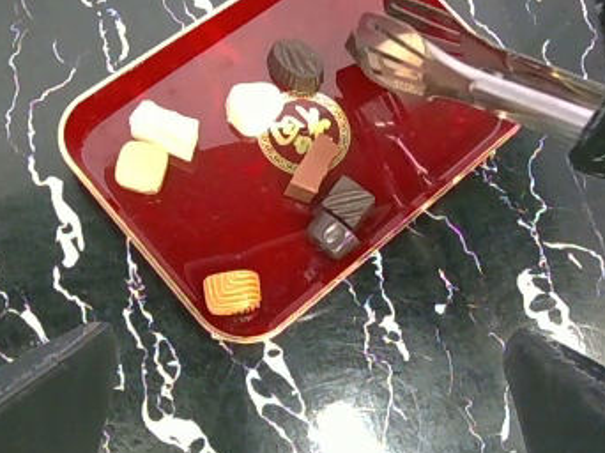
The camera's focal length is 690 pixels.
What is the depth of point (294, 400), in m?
0.363
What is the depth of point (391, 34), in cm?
34.5
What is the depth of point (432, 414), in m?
0.371
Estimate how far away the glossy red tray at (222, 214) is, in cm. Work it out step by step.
Real size: about 16.8 cm
Edges: (203, 20), (385, 241)
Size in the image = sqrt((385 - 203)^2 + (241 - 20)^2) = 286 px
Depth = focal length * real size / size in the image = 690 * 16.8 / 286 = 40.5 cm
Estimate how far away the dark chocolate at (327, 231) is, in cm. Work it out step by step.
Real size: about 2.4 cm
Edges: (315, 220), (348, 252)
Size in the image = sqrt((348 - 315)^2 + (252 - 220)^2) = 46 px
Depth = focal length * real size / size in the image = 690 * 2.4 / 46 = 36.0 cm
